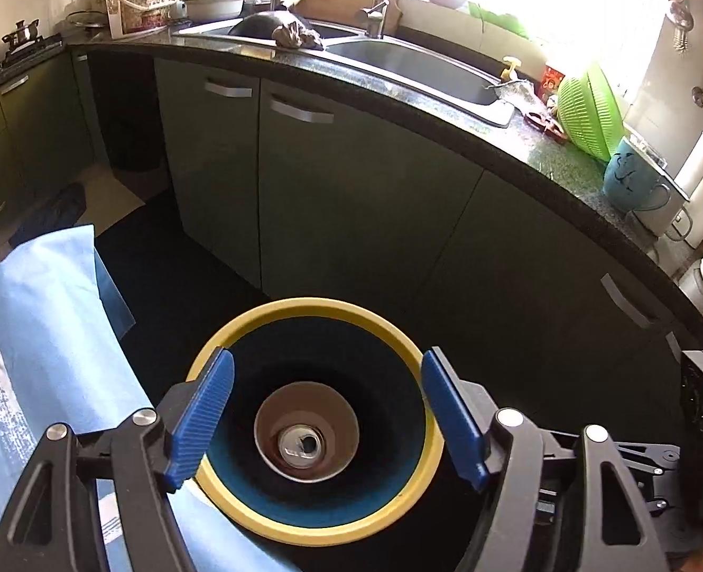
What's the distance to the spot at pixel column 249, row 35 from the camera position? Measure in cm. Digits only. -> 58.3
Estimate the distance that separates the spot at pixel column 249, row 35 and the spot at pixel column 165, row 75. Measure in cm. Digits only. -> 22.9
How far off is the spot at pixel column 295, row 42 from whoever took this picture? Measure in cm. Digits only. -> 45.0
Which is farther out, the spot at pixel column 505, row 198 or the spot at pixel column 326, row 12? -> spot at pixel column 326, row 12
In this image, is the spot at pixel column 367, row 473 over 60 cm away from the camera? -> No
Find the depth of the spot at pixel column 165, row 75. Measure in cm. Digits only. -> 57.3
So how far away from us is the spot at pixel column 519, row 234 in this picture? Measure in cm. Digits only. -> 41.6
